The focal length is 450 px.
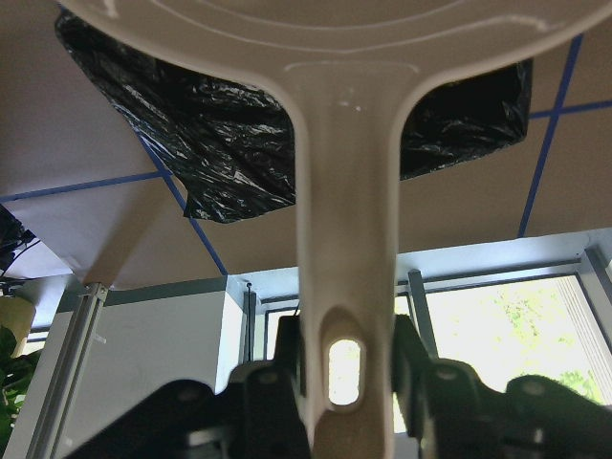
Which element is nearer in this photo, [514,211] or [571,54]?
[571,54]

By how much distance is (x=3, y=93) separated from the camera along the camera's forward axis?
46.5 centimetres

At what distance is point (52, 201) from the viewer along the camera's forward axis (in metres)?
0.59

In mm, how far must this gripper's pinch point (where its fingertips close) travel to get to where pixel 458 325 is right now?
2172

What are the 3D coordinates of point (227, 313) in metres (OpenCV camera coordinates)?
(-0.390, 0.383, 2.014)

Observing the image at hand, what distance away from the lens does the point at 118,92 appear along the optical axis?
360mm

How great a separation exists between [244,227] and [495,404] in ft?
1.85

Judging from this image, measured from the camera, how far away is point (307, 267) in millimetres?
145

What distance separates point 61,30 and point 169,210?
0.32 meters

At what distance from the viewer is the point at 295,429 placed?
0.272 ft

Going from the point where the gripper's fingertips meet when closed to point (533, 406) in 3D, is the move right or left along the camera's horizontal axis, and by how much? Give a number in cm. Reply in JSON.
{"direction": "right", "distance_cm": 3.7}

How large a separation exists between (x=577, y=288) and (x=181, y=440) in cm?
245.6

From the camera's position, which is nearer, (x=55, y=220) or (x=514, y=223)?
(x=55, y=220)

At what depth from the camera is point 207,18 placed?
161 millimetres

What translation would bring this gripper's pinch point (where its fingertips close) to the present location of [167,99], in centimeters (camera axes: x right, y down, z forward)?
(-14.1, -15.3, 23.7)

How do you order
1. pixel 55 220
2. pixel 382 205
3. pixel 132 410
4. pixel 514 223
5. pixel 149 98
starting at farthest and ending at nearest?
pixel 514 223
pixel 55 220
pixel 149 98
pixel 382 205
pixel 132 410

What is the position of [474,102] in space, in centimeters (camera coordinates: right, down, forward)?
(14.8, -11.6, 41.1)

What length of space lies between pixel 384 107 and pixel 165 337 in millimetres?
2026

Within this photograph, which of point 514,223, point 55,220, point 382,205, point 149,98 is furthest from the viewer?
point 514,223

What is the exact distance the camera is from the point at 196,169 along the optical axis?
1.393ft

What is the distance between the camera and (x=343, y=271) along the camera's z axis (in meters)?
0.14

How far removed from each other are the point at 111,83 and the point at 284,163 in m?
0.17

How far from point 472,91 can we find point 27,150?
19.65 inches

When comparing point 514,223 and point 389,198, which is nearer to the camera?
point 389,198

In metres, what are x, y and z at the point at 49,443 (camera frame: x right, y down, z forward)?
(-0.346, 0.281, 0.581)

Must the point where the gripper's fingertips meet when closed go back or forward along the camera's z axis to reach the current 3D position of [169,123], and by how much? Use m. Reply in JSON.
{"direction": "forward", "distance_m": 0.232}

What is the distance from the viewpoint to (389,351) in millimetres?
142
